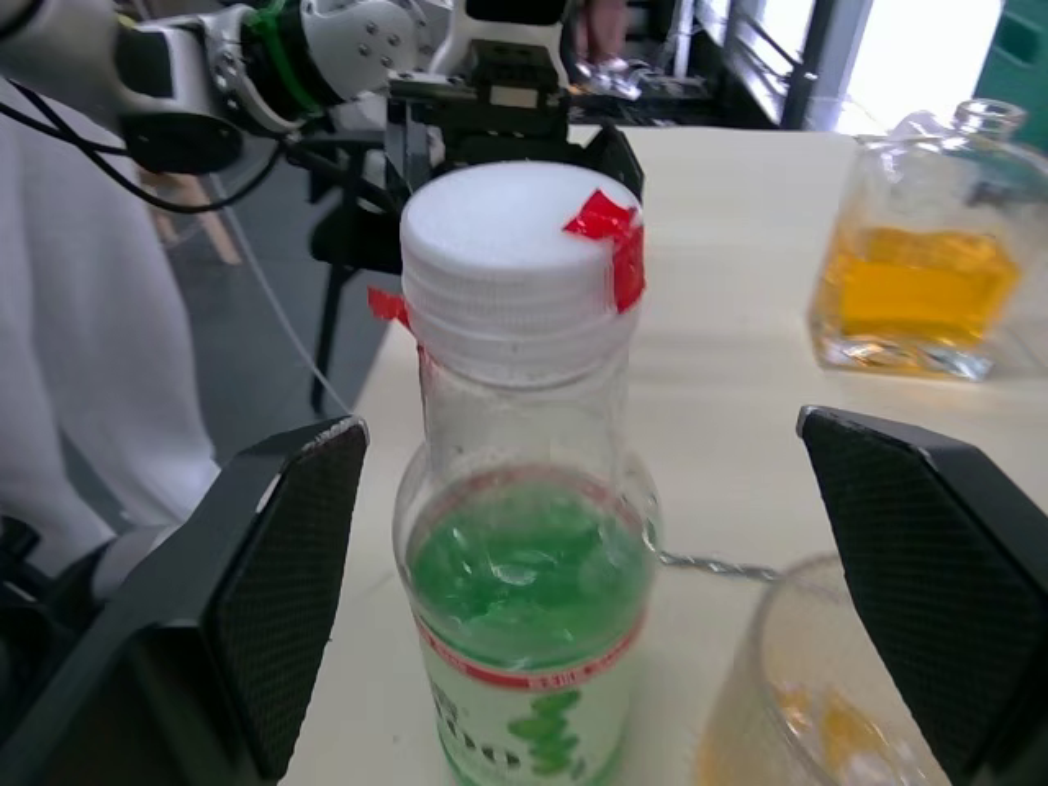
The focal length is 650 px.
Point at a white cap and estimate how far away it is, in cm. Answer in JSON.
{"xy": [508, 293], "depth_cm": 8.9}
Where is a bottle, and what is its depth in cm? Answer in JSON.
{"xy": [940, 233], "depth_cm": 31.9}
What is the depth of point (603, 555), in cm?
13.7
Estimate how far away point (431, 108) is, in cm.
25.5
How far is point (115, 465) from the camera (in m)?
0.931
